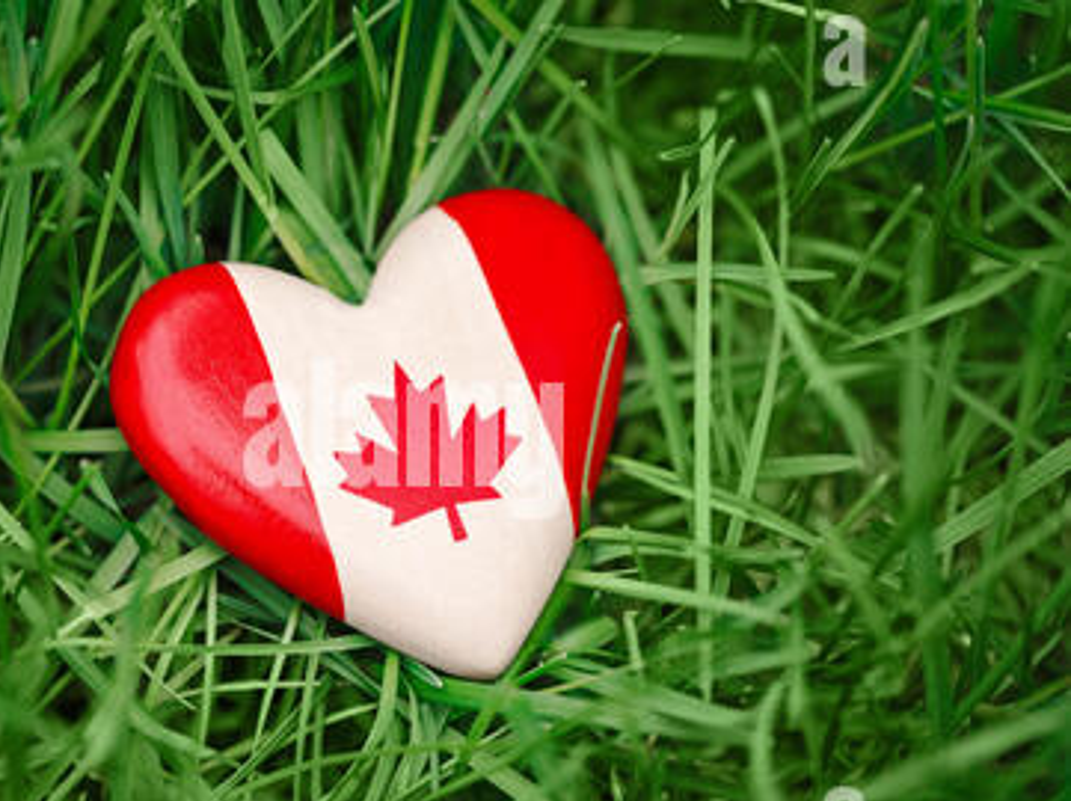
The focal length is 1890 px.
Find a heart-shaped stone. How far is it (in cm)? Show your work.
Pixel: (393, 422)
Edges: (132, 440), (612, 404)
Apparent span = √((612 - 132)² + (440 - 404)²) = 481 px
Physical span ≈ 6.0 cm
Depth = focal length · physical span / apparent span = 1890 · 6.0 / 481 = 23.6 cm
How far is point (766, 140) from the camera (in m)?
0.262
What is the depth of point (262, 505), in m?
0.234
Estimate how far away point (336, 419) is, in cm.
23.5
